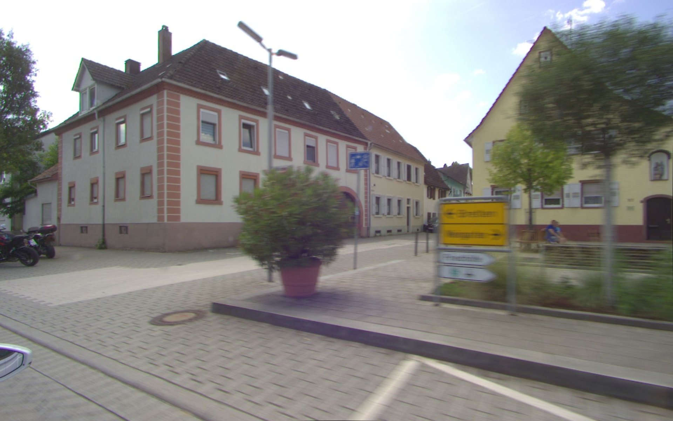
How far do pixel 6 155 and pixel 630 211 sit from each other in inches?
1192

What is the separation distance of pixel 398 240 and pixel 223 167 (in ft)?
40.7

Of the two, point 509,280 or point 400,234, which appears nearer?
point 509,280

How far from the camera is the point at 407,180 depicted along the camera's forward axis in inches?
1250

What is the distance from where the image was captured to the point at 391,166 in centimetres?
2926

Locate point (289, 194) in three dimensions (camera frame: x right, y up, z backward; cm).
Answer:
(-73, 33, -535)

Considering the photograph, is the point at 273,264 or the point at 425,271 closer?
the point at 273,264

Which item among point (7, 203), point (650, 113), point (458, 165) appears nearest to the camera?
point (650, 113)

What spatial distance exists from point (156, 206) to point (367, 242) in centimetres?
1197

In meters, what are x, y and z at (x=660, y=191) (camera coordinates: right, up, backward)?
(17.35, 1.34, -18.47)

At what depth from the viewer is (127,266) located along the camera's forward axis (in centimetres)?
1106

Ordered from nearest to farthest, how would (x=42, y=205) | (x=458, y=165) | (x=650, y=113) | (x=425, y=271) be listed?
(x=650, y=113) → (x=425, y=271) → (x=42, y=205) → (x=458, y=165)

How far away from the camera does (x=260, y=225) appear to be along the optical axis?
16.8ft

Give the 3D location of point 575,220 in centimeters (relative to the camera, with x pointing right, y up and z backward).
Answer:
(1418, -21, -2045)

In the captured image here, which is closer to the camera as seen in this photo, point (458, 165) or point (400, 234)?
point (400, 234)

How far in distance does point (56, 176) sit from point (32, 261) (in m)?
13.7

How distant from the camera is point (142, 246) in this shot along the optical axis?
16095 mm

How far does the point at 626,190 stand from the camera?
19.2 m

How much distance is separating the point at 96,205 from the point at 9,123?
6868 millimetres

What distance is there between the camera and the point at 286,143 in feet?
65.8

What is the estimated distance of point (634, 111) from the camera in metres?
4.29

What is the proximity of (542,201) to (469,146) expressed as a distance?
6.36 metres

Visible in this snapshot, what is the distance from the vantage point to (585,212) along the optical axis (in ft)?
66.3
